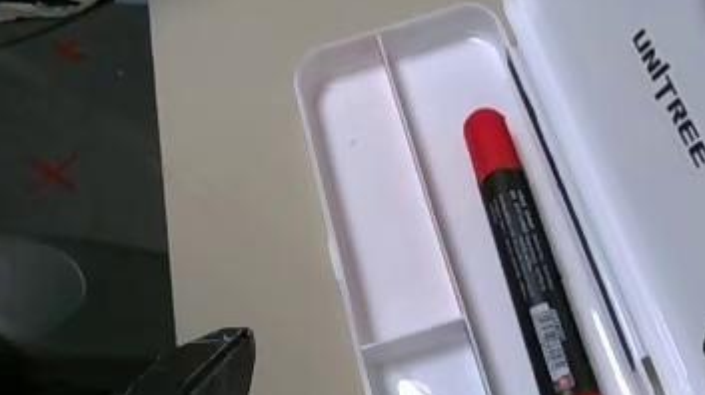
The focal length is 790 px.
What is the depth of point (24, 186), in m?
1.35
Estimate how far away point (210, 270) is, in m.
0.29
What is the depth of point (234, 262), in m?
0.29
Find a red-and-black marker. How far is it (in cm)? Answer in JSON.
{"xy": [558, 352], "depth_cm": 24.4}
